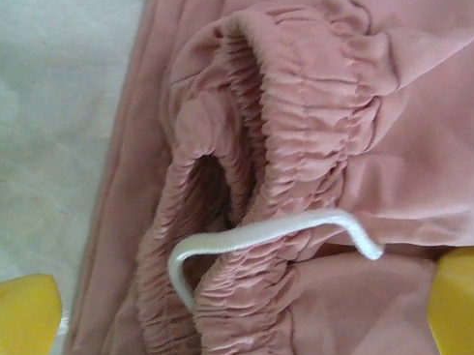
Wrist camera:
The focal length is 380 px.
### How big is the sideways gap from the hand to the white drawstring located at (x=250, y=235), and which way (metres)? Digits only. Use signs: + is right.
+0.002

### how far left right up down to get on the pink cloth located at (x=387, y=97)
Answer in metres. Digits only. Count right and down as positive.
(+0.051, -0.031)

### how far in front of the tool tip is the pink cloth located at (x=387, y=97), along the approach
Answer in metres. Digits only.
0.061

